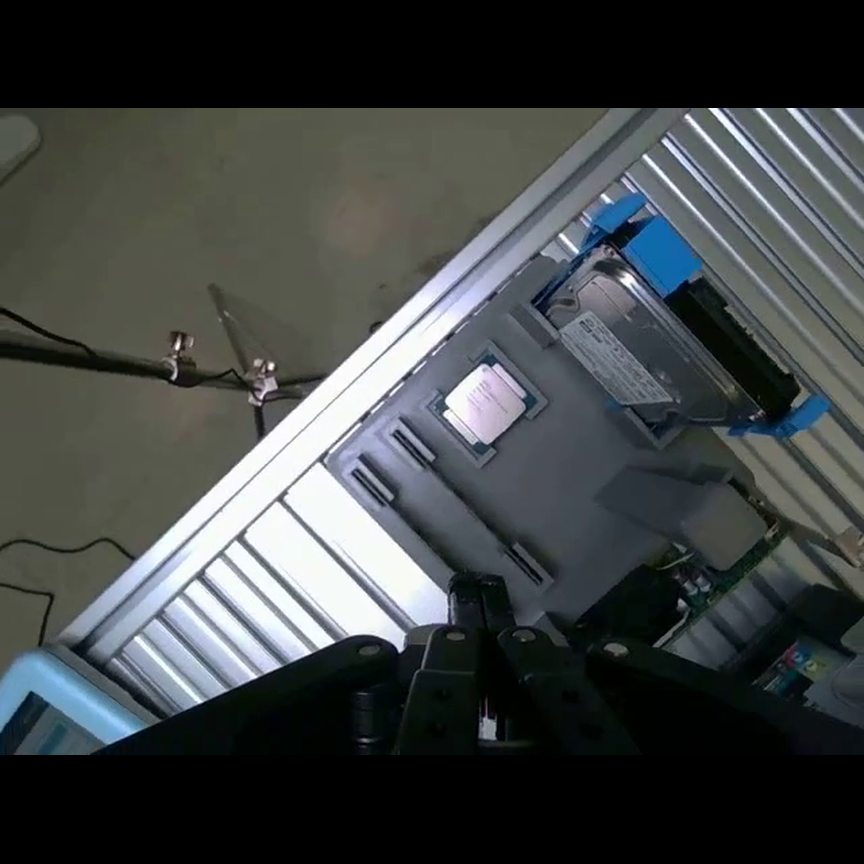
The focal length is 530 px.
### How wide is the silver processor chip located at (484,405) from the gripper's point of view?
50 millimetres

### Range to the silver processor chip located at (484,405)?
343 millimetres

